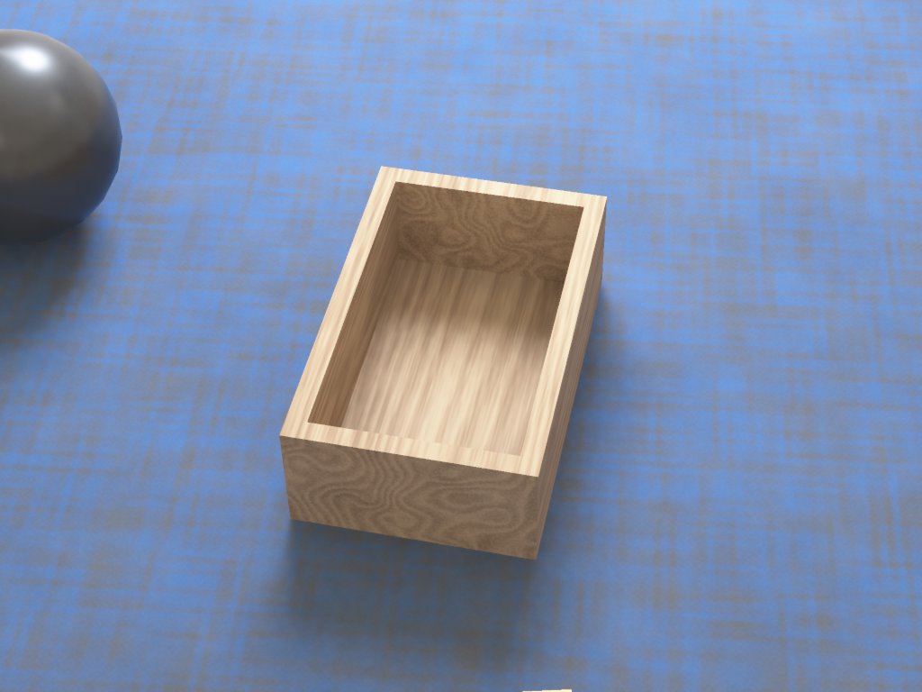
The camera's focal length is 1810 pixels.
Between the point at (x=127, y=354) and the point at (x=470, y=473), the object deeper in the scene is the point at (x=127, y=354).
The distance from the camera to the tray near (x=447, y=363) comes out to 538 mm.
Going straight from the point at (x=518, y=246) to the tray near (x=447, y=363) covers 44 mm.
The distance between the lens and the point at (x=543, y=296) is 557 mm.
The point at (x=518, y=246) has a depth from the camera of 554 mm.
The distance from the camera to the point at (x=495, y=366) comes out to 537 mm.
